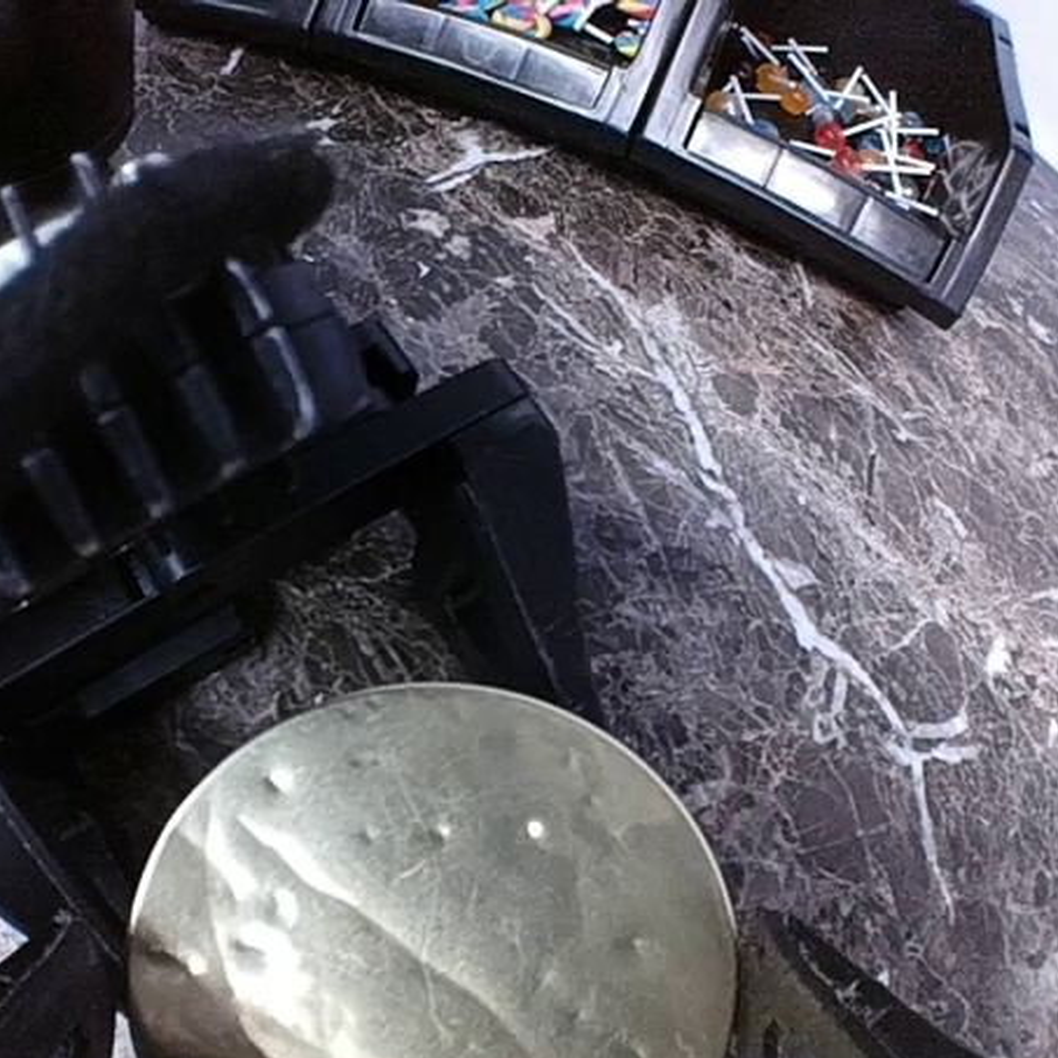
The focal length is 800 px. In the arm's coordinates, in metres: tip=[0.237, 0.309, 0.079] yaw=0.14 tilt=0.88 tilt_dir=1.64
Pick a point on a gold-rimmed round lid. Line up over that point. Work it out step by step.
Gold-rimmed round lid: at (433, 900)
Going straight down, the gripper lands at: (422, 968)
Offset right in the image ≈ 0.001 m
Offset up in the image ≈ 0.009 m
Image right, in the arm's axes = (cos(yaw), sin(yaw)) = (cos(0.14), sin(0.14)) = (0.990, 0.140)
Image up, in the arm's axes = (-sin(yaw), cos(yaw)) = (-0.140, 0.990)
Move = offset right * image right + offset up * image up = 0.001 * (0.990, 0.140) + 0.009 * (-0.140, 0.990) = (0.000, 0.009) m
Goal = tip + move = (0.237, 0.309) + (0.000, 0.009) = (0.237, 0.318) m
Length of the move = sqrt(0.000^2 + 0.009^2) = 0.009 m
Lined up to begin with (within 0.02 m)? 0.009 < 0.02, so yes
